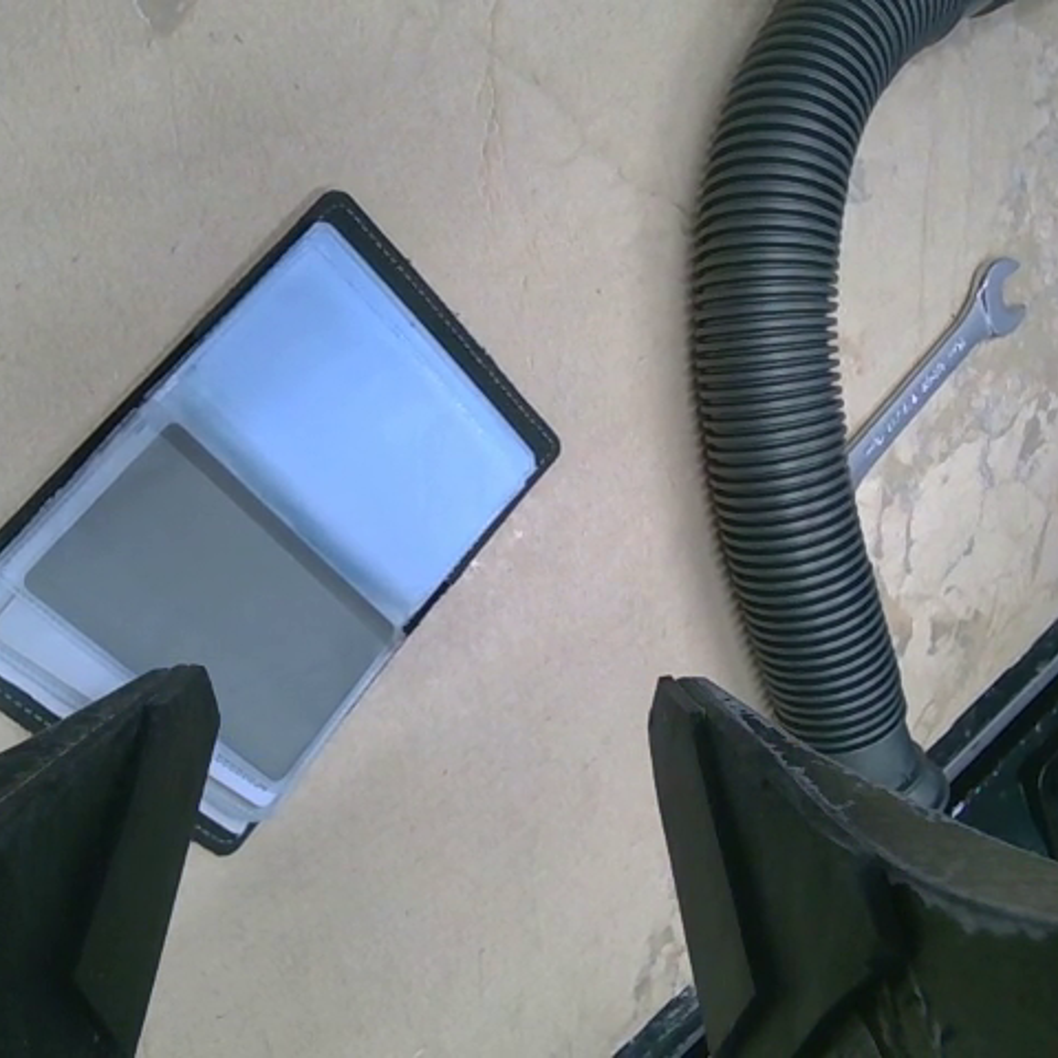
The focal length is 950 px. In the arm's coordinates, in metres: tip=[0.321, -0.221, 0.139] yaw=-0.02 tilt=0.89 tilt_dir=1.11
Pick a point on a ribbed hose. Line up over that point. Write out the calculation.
Ribbed hose: pixel (832, 49)
Going straight down, the gripper lands at: (242, 601)
Gap right in the image: about 0.180 m
Gap up in the image: about 0.169 m
Image right, in the arm's axes = (cos(yaw), sin(yaw)) = (cos(-0.02), sin(-0.02)) = (1.000, -0.020)
Image up, in the arm's axes = (-sin(yaw), cos(yaw)) = (0.020, 1.000)
Move = gap right * image right + gap up * image up = 0.180 * (1.000, -0.020) + 0.169 * (0.020, 1.000) = (0.183, 0.165) m
Target = tip + move = (0.321, -0.221) + (0.183, 0.165) = (0.504, -0.056) m
Length of the move = sqrt(0.183^2 + 0.165^2) = 0.246 m
Lined up already (within 0.02 m)? 0.246 >= 0.02, so no
